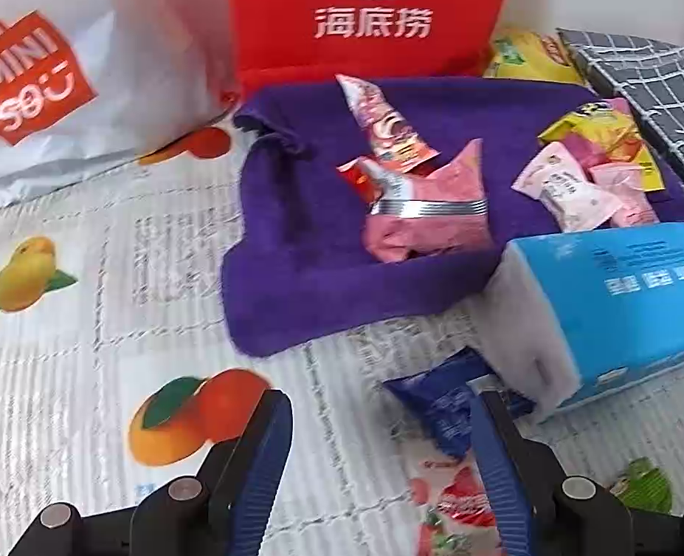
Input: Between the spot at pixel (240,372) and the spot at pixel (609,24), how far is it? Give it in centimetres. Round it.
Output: roughly 62 cm
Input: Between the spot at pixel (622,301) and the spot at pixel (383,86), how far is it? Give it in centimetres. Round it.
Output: roughly 26 cm
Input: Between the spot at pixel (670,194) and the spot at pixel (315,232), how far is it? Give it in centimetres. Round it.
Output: roughly 29 cm
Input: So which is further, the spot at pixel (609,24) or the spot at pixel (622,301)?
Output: the spot at pixel (609,24)
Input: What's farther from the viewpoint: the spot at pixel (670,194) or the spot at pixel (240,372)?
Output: the spot at pixel (670,194)
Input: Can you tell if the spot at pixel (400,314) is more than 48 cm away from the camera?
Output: no
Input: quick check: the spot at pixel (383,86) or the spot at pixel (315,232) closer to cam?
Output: the spot at pixel (315,232)
